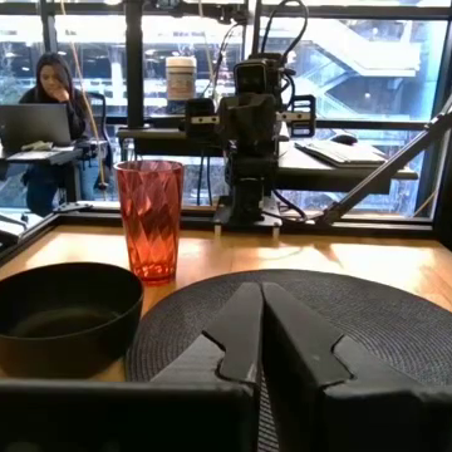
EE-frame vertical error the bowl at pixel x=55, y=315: Down by 19.7 centimetres.
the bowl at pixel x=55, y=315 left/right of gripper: Left.
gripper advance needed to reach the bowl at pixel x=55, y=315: 30.7 centimetres.
